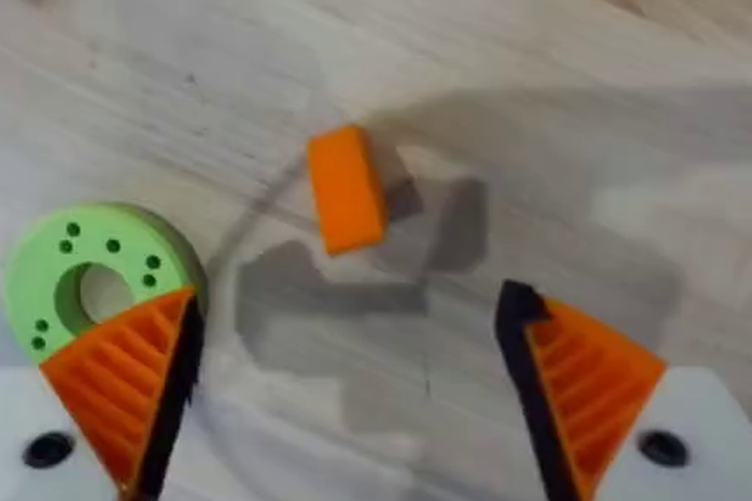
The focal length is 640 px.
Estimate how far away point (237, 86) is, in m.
0.283
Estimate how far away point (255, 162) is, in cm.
28.8
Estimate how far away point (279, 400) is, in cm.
31.0
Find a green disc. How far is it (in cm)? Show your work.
Pixel: (113, 235)
Opposite edges: (6, 299), (187, 243)
Apparent size = √((187 - 6)² + (299 - 243)²) = 189 px
Physical size ≈ 8.7 cm
Distance from the camera = focal length × physical size / apparent size = 640 × 8.7 / 189 = 29.5 cm
